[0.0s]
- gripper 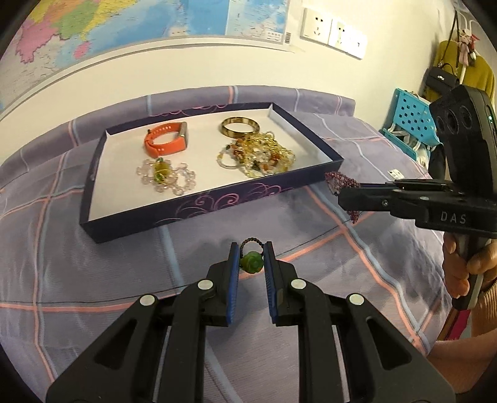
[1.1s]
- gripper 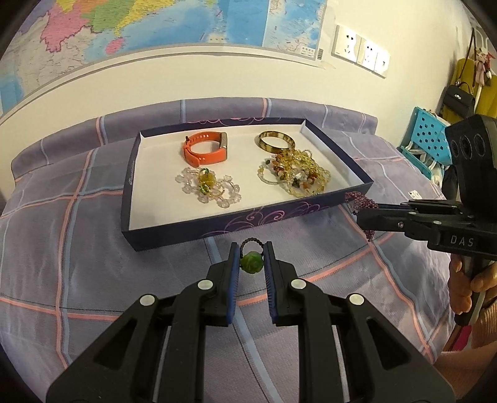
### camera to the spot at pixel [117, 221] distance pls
Approximately 16.8 cm

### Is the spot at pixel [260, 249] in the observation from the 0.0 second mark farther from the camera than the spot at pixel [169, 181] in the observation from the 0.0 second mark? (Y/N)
N

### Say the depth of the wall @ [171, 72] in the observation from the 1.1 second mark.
Approximately 26.7 cm

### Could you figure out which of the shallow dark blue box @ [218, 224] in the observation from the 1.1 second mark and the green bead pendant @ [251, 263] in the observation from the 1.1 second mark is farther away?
The shallow dark blue box

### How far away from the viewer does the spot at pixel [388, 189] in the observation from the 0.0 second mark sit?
Approximately 11.7 cm

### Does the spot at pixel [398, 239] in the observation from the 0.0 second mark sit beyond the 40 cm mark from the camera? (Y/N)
N

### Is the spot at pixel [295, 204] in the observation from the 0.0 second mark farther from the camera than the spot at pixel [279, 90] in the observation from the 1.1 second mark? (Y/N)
N

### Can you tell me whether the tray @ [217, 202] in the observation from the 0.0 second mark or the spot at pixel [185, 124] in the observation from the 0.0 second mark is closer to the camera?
The tray @ [217, 202] in the observation from the 0.0 second mark

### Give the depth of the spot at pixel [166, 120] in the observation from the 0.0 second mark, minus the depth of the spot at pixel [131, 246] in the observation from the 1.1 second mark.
10.8 cm

